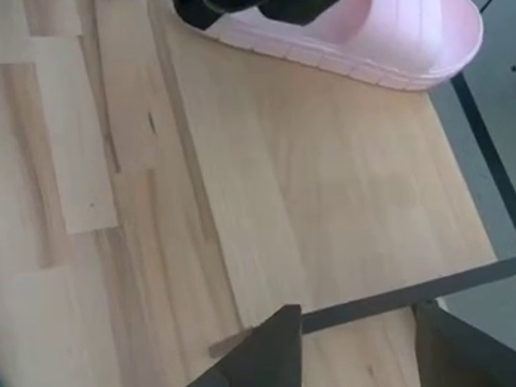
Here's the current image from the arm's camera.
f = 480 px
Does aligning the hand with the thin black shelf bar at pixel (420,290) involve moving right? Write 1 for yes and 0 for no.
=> 1
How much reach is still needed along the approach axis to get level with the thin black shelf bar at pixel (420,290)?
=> About 0.201 meters.
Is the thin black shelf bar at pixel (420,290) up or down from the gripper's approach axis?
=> Down.
